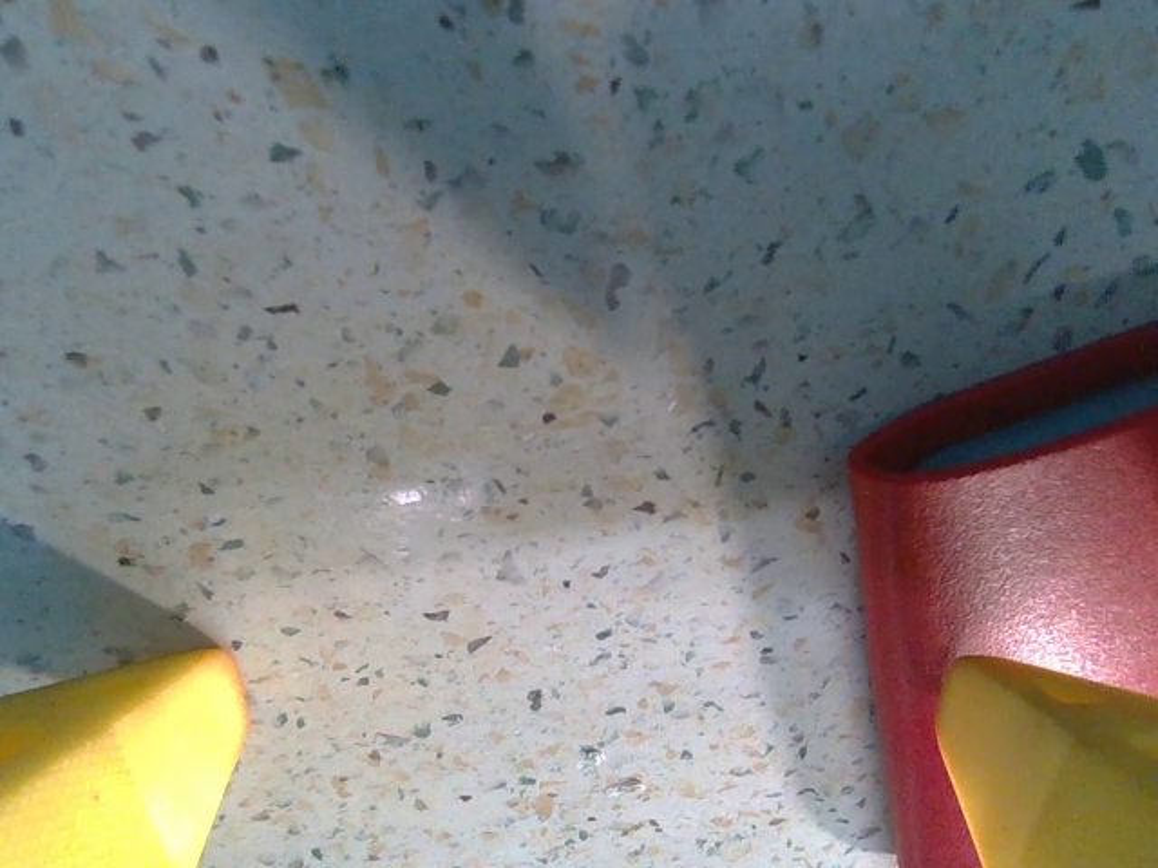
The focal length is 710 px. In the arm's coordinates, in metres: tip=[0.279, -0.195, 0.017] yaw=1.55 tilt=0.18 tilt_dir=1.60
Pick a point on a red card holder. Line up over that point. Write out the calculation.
Red card holder: at (1019, 556)
Going straight down, the gripper lands at: (579, 651)
Gap right in the picture: about 0.053 m
Gap up in the picture: about 0.020 m
Picture right, in the arm's axes = (cos(yaw), sin(yaw)) = (cos(1.55), sin(1.55)) = (0.021, 1.000)
Picture up, in the arm's axes = (-sin(yaw), cos(yaw)) = (-1.000, 0.021)
Move = gap right * picture right + gap up * picture up = 0.053 * (0.021, 1.000) + 0.020 * (-1.000, 0.021) = (-0.019, 0.053) m
New position = tip + move = (0.279, -0.195) + (-0.019, 0.053) = (0.260, -0.142) m
Distance to move = sqrt((-0.019)^2 + 0.053^2) = 0.056 m
Lined up to begin with (within 0.02 m)? 0.056 >= 0.02, so no
